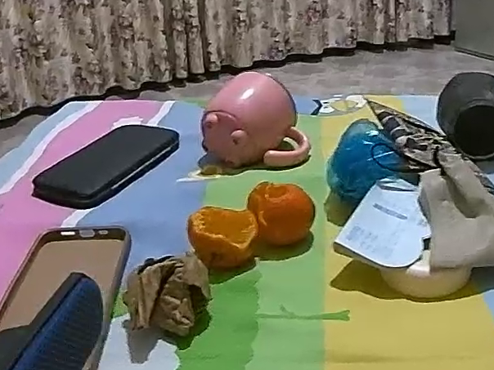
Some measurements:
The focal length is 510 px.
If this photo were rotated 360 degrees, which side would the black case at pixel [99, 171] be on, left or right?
left
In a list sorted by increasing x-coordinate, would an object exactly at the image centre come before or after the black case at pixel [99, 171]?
after
